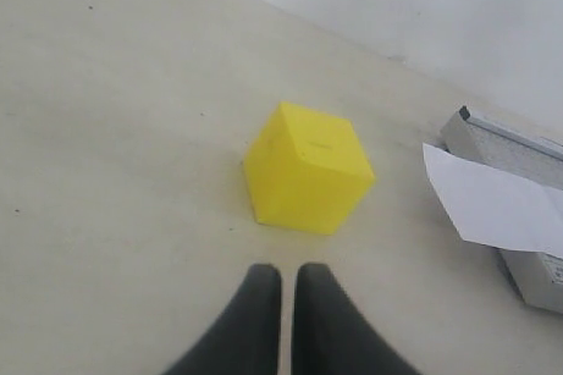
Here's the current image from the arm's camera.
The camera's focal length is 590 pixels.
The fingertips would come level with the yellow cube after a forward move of 24 cm.
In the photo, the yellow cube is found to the right of the gripper.
